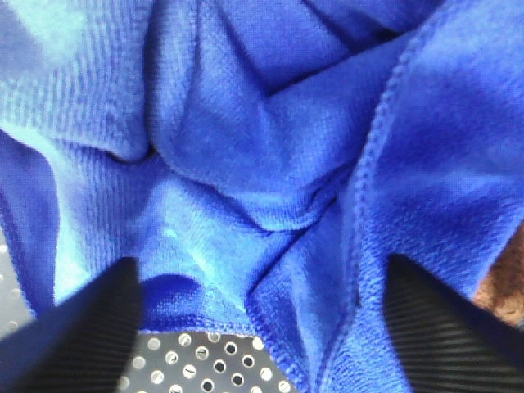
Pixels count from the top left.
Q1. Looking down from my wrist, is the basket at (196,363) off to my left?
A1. Yes

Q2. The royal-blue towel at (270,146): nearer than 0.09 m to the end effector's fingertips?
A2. Yes

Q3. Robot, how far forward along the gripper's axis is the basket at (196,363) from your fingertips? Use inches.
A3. About 1.7 in.

